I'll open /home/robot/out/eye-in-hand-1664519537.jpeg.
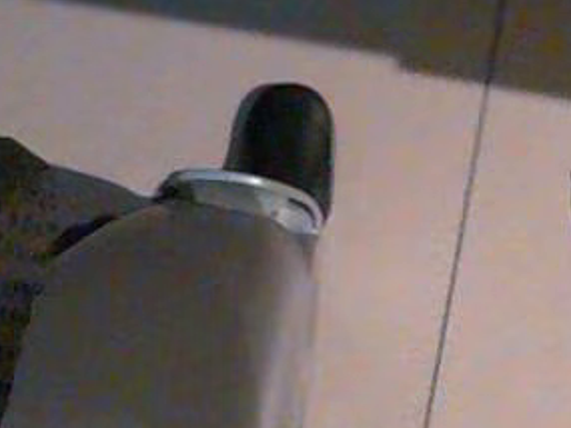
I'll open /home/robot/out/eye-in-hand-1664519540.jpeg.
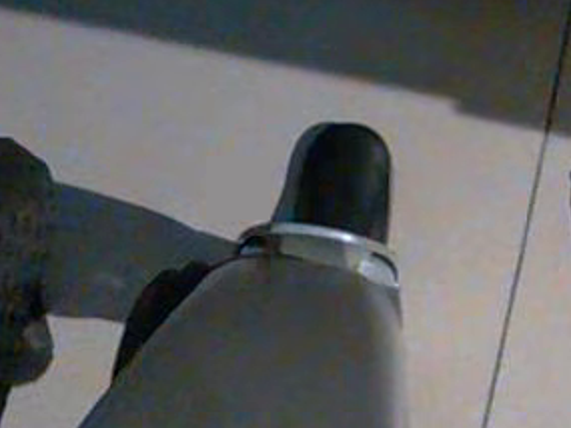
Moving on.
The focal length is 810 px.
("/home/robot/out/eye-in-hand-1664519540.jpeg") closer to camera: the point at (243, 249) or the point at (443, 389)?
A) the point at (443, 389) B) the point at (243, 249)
B)
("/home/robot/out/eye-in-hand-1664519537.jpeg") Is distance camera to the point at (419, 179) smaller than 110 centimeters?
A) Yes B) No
A)
